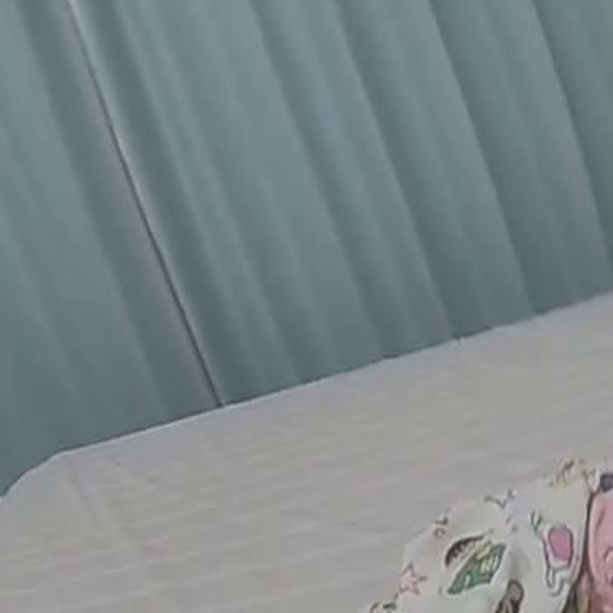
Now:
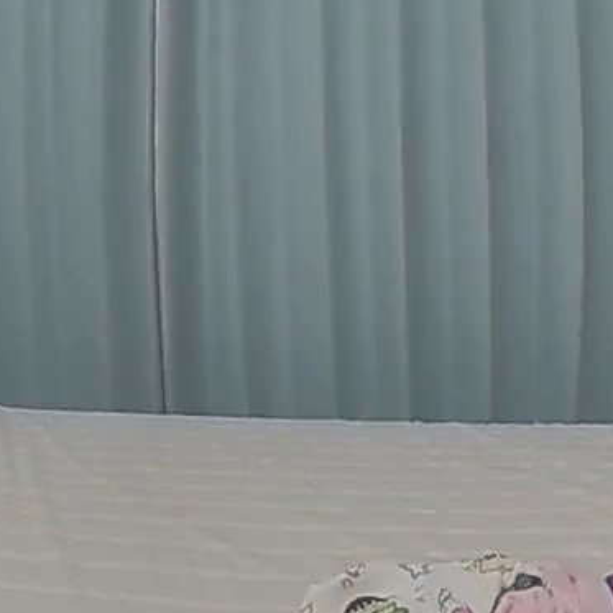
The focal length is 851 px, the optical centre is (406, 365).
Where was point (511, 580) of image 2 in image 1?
[597, 483]
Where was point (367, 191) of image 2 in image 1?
[342, 130]
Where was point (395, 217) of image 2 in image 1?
[378, 146]
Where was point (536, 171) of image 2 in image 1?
[501, 57]
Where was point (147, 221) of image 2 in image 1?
[141, 229]
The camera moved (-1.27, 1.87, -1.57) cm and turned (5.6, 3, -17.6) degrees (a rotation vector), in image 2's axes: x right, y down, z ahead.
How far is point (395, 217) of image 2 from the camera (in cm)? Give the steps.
Same point in image 1: (378, 146)
Lens distortion: small
Corrected for the turn = (378, 146) rotated by (-5.6, -3, 17.6) degrees = (389, 226)
Disparity in y = 226 − 217 = 9 px, too small to triangulate
Depth ≈ 191.8 cm
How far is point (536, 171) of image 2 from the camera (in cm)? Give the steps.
Same point in image 1: (501, 57)
Lens distortion: too large to triangulate
Depth ≈ 187.8 cm
